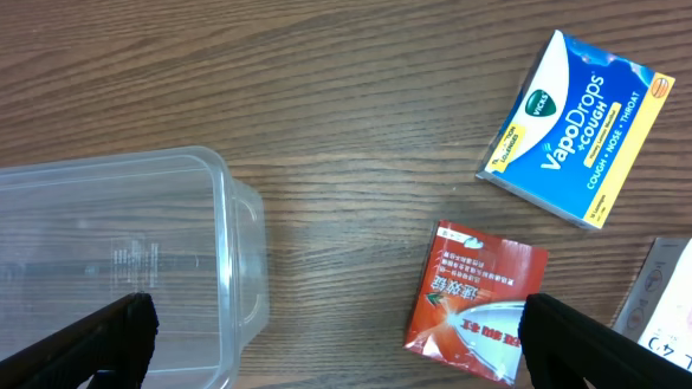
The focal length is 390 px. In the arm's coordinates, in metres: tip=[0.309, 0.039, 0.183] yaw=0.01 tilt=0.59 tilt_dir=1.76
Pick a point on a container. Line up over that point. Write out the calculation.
Container: at (84, 231)
Spot straight below the gripper: (364, 260)
Error right in the picture ≈ -0.236 m
Error up in the picture ≈ 0.018 m
Picture right, in the arm's axes = (cos(yaw), sin(yaw)) = (cos(0.01), sin(0.01)) = (1.000, 0.010)
Picture up, in the arm's axes = (-sin(yaw), cos(yaw)) = (-0.010, 1.000)
Move = error right × picture right + error up × picture up = -0.236 × (1.000, 0.010) + 0.018 × (-0.010, 1.000) = (-0.236, 0.016) m
New position = tip + move = (0.309, 0.039) + (-0.236, 0.016) = (0.073, 0.055) m
Length of the move = √((-0.236)² + 0.016²) = 0.237 m
Lined up already (within 0.02 m)? 0.237 ≥ 0.02, so no
